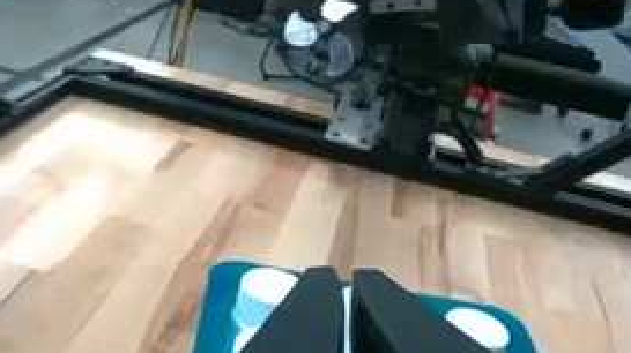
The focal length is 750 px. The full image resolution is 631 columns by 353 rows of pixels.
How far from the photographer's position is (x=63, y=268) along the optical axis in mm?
507

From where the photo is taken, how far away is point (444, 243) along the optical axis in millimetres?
670

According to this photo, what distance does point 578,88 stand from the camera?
3.674 feet

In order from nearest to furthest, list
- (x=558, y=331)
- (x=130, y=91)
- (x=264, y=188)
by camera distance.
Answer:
(x=558, y=331)
(x=264, y=188)
(x=130, y=91)

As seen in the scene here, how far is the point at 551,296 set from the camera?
623 mm

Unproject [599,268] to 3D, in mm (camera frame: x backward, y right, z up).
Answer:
(-688, 255, -83)

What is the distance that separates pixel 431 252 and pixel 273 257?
0.146m

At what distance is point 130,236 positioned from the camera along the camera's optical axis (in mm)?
564

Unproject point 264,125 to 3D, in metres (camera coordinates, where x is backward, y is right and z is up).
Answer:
(-0.794, -0.055, 0.054)

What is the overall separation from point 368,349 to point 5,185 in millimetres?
564

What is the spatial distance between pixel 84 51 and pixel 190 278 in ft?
10.017

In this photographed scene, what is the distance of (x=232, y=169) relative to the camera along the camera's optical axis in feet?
2.337

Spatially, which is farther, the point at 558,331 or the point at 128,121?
the point at 128,121

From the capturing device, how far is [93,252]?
0.533 meters

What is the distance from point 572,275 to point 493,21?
0.279 m

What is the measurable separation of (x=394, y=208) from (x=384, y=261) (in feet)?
0.333

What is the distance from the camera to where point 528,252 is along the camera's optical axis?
68.7 centimetres

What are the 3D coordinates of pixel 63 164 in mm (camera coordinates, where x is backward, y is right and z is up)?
(-647, -222, 10)

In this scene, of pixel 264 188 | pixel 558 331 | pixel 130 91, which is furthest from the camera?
pixel 130 91

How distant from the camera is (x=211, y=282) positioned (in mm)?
415

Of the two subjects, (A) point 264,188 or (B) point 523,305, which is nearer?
(B) point 523,305

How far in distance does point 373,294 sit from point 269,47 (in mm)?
3483
